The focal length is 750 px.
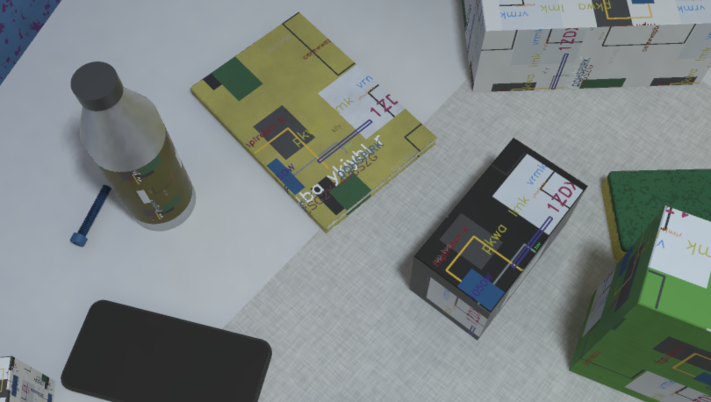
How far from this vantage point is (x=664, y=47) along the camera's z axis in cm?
63.2

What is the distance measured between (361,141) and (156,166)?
7.20 inches

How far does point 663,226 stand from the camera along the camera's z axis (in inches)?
17.47

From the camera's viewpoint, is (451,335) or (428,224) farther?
(428,224)

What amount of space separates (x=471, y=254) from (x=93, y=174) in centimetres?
34.0

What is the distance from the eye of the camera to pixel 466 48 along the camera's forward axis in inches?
27.91

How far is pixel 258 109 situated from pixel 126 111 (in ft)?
0.582

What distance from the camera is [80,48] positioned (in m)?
0.717

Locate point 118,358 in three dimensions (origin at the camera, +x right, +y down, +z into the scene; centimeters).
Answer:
(-18.1, 12.0, 57.5)

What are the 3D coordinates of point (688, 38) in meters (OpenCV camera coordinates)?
(0.276, -0.135, 0.621)

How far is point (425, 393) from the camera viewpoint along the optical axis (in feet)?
1.862

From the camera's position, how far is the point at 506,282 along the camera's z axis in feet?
1.732

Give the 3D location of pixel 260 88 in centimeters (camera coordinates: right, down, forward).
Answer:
(-8.6, -10.1, 67.7)

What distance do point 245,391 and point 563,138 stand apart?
346 millimetres

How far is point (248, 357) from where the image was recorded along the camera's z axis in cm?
57.4

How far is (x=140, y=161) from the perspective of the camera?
20.92 inches

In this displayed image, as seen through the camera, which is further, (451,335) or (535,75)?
(535,75)

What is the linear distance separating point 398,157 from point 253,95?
5.65 inches

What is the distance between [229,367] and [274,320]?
5.0 centimetres

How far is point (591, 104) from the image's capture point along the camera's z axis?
67.7 centimetres
